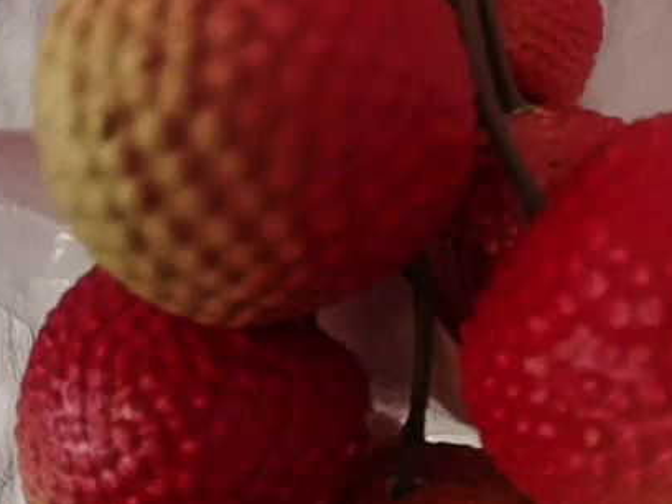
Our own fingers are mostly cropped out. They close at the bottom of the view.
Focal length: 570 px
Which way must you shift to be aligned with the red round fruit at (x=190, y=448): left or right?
Left.
